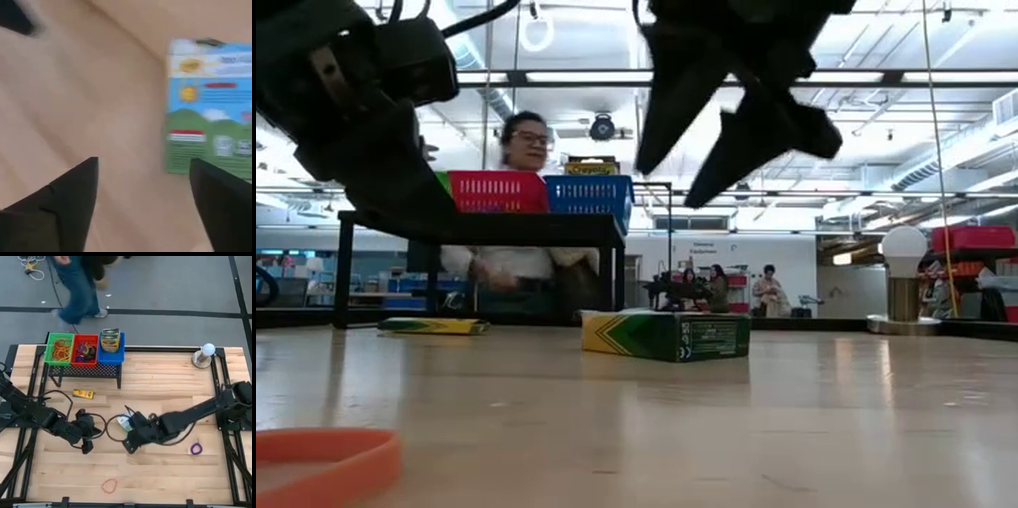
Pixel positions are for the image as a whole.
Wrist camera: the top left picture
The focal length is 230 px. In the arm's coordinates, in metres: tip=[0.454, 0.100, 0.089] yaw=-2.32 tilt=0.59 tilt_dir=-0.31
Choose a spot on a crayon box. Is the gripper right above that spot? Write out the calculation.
Crayon box: pixel (219, 105)
Where the gripper would land: (165, 166)
Offset right in the picture ~ 0.042 m
Offset up in the picture ~ 0.044 m
Picture right, in the arm's axes = (cos(yaw), sin(yaw)) = (cos(-2.32), sin(-2.32)) = (-0.681, -0.732)
Picture up, in the arm's axes = (-sin(yaw), cos(yaw)) = (0.732, -0.681)
Move = offset right * picture right + offset up * picture up = 0.042 * (-0.681, -0.732) + 0.044 * (0.732, -0.681) = (0.004, -0.061) m
Target = tip + move = (0.454, 0.100) + (0.004, -0.061) = (0.458, 0.039) m
Distance to move = sqrt(0.004**2 + (-0.061)**2) = 0.061 m
Lined up (within 0.02 m)? 0.061 >= 0.02, so no
